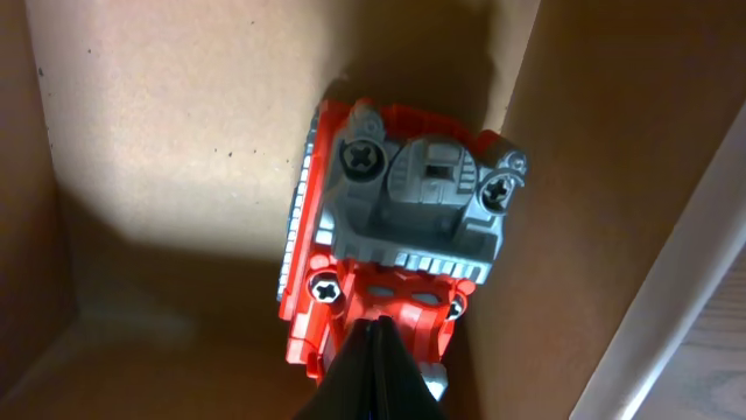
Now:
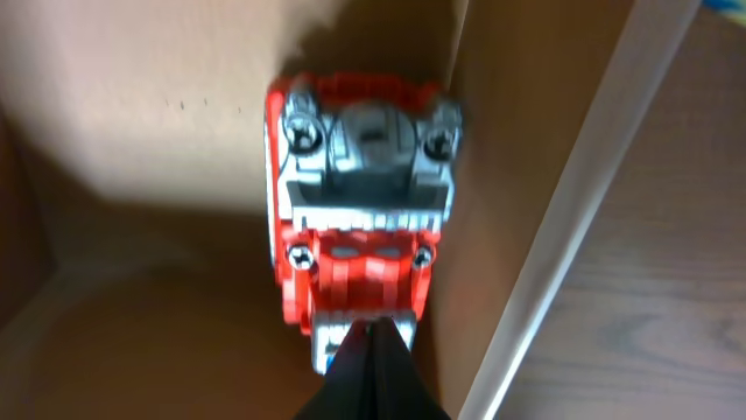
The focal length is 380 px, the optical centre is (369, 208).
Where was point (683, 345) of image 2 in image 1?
out of view
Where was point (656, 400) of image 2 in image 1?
out of view
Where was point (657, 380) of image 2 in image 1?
out of view
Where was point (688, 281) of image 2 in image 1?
out of view
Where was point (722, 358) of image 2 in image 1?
out of view
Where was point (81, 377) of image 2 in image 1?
out of view
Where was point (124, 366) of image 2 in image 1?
out of view
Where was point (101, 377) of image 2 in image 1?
out of view
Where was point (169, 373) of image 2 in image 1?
out of view
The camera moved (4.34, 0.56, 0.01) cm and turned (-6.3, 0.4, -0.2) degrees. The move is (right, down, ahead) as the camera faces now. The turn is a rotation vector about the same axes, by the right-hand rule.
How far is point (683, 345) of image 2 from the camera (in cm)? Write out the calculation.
Match in image 1: out of view, so can't triangulate
Depth by eye ≈ 26.6 cm
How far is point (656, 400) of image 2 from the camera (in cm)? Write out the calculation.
Match in image 1: out of view, so can't triangulate
Depth by eye ≈ 29.9 cm
